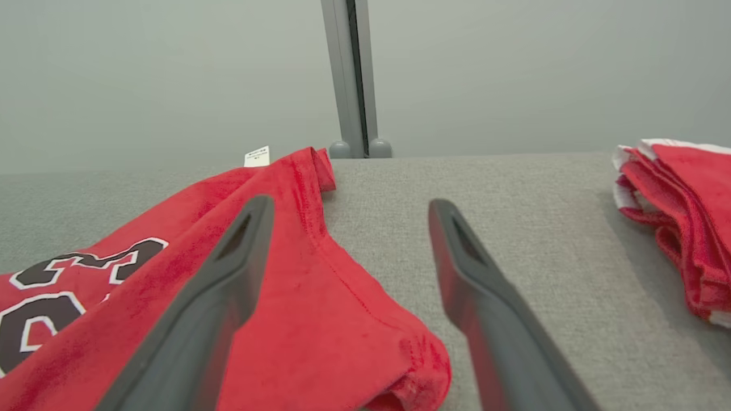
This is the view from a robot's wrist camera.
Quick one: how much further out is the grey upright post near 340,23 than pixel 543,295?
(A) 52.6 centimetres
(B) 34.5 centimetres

(B)

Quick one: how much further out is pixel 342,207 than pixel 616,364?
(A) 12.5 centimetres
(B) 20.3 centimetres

(A)

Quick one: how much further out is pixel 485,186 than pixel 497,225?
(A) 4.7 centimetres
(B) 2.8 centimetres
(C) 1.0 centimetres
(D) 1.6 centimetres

(A)

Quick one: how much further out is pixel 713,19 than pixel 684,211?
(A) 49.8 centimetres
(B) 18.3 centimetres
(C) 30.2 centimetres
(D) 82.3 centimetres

(C)

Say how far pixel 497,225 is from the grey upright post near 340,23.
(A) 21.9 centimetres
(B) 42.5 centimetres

(B)

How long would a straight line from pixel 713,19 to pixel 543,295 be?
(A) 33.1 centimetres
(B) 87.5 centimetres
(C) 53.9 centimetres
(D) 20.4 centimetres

(C)

